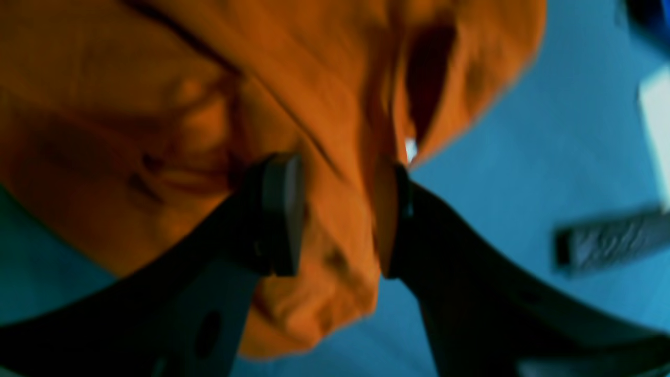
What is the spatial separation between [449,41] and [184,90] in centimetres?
19.7

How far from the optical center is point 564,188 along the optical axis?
25.7 cm

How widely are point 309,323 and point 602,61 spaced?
1.143ft

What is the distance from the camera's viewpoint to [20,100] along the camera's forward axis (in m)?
0.173

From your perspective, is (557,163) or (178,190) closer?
(178,190)

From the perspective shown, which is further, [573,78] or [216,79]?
[573,78]

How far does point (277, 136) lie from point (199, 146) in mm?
52

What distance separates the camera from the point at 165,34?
18.9 centimetres

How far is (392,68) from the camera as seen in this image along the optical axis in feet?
0.724

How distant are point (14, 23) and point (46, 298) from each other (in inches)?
6.78

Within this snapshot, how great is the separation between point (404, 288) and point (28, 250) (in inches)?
10.06

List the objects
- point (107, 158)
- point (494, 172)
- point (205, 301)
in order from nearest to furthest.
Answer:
point (205, 301)
point (107, 158)
point (494, 172)

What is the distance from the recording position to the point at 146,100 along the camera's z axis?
7.30 inches

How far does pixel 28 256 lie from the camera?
17.5 cm

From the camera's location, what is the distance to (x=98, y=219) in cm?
18.2

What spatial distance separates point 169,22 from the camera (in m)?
0.189

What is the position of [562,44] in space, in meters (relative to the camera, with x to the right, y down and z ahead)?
(0.204, -0.130, 0.255)

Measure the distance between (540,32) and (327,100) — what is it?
0.200 metres

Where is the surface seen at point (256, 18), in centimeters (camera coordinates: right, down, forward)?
(-5.6, -12.1, 20.2)

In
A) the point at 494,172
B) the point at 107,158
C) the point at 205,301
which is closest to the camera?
the point at 205,301

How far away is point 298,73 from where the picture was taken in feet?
0.682

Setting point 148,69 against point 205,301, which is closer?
point 205,301

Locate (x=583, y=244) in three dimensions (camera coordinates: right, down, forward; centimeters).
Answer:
(21.8, 4.8, 24.9)
